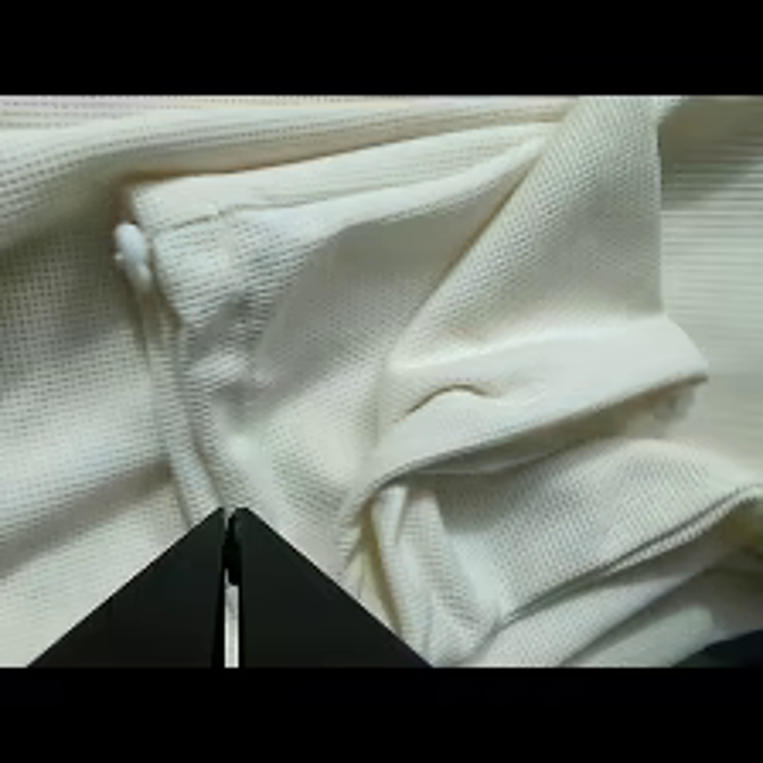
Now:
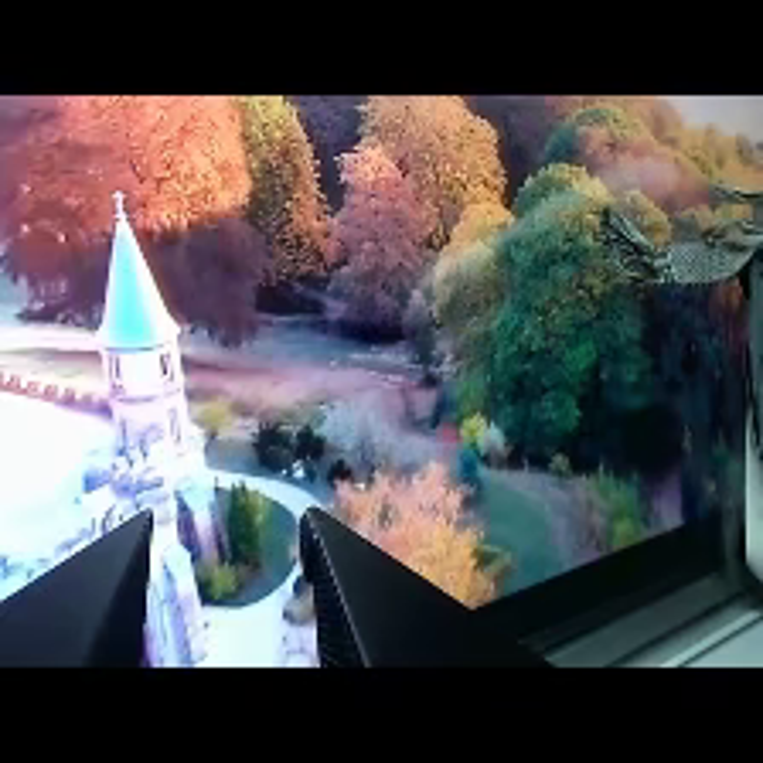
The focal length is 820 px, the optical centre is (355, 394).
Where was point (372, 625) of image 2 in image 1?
on the gripper
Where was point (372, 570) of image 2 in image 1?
on the gripper
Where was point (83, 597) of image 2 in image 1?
on the gripper
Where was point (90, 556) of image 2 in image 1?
on the gripper
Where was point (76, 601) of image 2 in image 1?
on the gripper
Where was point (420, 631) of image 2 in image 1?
on the gripper
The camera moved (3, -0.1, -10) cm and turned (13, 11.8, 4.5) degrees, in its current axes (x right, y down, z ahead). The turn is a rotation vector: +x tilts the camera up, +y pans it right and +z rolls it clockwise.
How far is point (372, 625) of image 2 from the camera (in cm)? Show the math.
In image 1: it moves with the camera, so can't triangulate
Estimated depth ~ 11.3 cm
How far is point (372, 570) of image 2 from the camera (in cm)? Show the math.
In image 1: it moves with the camera, so can't triangulate
Estimated depth ~ 13.0 cm
